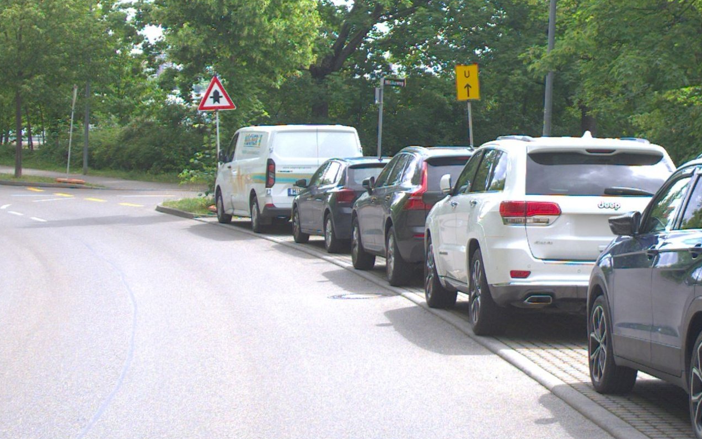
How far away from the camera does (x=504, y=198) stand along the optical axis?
53.9 ft

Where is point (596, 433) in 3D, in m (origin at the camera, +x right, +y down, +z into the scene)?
(1.44, 1.24, 11.07)

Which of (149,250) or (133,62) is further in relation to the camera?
(133,62)

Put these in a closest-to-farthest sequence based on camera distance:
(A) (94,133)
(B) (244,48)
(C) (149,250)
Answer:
(C) (149,250) < (B) (244,48) < (A) (94,133)

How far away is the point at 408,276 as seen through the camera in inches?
881

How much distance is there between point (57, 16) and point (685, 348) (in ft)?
160

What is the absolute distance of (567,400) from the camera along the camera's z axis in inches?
493

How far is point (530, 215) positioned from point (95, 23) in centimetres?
4413

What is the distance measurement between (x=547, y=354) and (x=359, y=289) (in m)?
7.85

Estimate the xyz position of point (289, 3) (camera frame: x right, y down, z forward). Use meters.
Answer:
(-1.34, -4.71, 41.55)

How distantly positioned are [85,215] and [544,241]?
2865cm

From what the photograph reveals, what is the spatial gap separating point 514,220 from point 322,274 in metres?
9.96

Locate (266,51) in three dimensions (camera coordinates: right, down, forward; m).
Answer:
(-1.86, -3.63, 41.24)

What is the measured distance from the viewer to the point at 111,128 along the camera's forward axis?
6972 cm

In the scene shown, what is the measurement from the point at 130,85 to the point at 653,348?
61.4 meters

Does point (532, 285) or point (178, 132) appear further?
point (178, 132)

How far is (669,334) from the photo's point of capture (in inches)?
421

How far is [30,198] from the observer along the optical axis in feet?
169

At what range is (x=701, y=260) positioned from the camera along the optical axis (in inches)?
394

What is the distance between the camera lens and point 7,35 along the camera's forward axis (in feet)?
196

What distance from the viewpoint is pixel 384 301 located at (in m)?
21.0

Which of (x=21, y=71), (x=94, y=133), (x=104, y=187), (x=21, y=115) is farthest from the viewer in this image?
(x=21, y=115)
